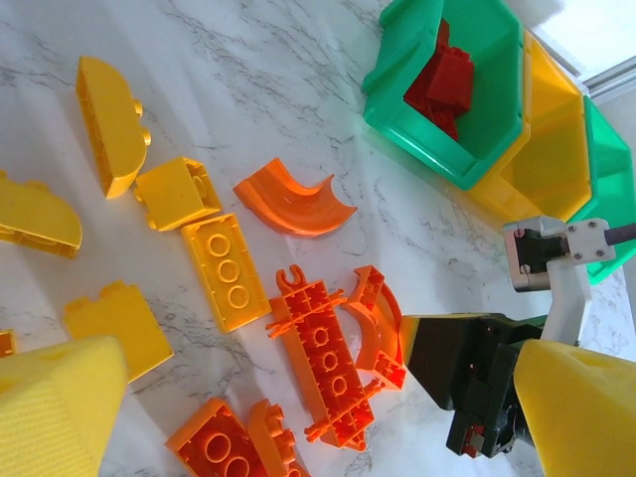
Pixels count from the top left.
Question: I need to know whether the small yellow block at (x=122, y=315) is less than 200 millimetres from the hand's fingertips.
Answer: yes

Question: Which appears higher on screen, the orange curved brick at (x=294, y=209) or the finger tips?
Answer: The orange curved brick at (x=294, y=209) is higher in the 2D image.

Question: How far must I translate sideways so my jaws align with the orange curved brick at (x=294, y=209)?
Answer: It comes to 1.9 centimetres to the left.

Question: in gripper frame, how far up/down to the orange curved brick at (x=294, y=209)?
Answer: Shift 3.9 centimetres down.

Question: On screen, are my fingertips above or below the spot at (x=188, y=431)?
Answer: The fingertips appear above the spot at (x=188, y=431) in the picture.

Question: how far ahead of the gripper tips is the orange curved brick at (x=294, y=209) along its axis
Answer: Approx. 16.6 centimetres.

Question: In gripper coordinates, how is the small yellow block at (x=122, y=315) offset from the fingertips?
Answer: It's 8.8 centimetres to the left, 4.2 centimetres down and 6.3 centimetres forward in the gripper's frame.

